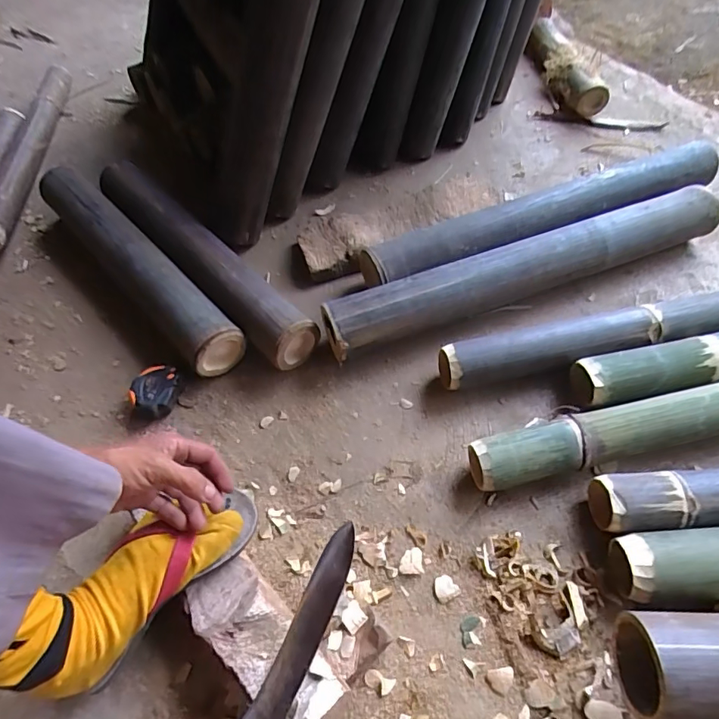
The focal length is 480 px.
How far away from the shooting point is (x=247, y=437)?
620 millimetres

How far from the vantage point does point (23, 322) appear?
2.432 ft

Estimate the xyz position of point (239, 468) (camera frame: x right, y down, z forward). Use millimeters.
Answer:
(-148, 134, 600)

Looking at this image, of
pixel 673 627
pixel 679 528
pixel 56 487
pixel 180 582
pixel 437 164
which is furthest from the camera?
pixel 437 164

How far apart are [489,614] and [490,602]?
0.039ft

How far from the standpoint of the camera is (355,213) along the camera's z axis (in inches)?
31.21

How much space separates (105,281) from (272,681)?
606 millimetres

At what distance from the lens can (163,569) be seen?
17.00 inches

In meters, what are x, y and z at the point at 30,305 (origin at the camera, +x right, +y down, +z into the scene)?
(-0.512, -0.084, 0.756)

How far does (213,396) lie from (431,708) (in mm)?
435

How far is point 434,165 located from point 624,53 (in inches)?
30.50

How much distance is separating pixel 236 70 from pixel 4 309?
1.697 feet

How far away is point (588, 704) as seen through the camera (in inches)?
17.61

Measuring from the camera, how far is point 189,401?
65.4 centimetres

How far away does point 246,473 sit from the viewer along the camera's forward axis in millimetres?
595

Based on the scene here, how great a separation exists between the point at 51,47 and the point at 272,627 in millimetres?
1800

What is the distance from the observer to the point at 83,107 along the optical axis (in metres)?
1.18

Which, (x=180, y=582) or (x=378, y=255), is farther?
(x=378, y=255)

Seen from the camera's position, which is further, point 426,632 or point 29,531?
point 426,632

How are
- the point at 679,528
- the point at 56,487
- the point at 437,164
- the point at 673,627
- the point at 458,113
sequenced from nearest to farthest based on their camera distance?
the point at 56,487 < the point at 673,627 < the point at 679,528 < the point at 458,113 < the point at 437,164

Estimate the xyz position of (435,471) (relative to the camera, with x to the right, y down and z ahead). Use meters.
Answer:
(0.091, 0.134, 0.580)

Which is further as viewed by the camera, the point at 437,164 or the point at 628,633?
the point at 437,164

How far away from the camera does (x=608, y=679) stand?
0.46 metres
